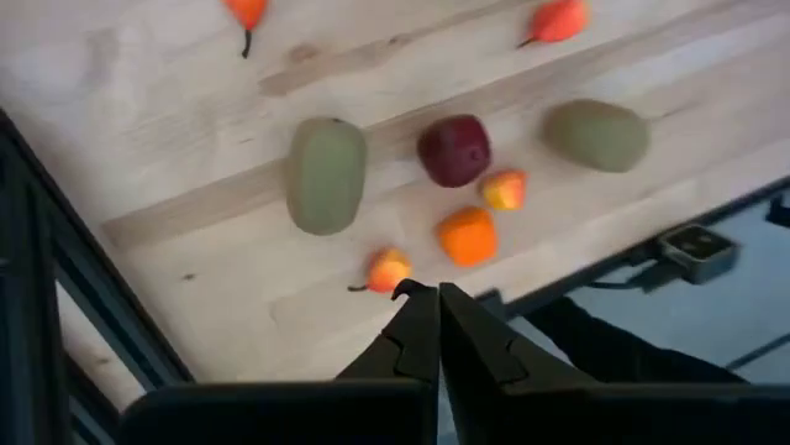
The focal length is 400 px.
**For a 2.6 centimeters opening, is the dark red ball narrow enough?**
No.

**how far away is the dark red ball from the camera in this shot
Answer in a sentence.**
From the look of it, the dark red ball is 23.8 centimeters from the camera.

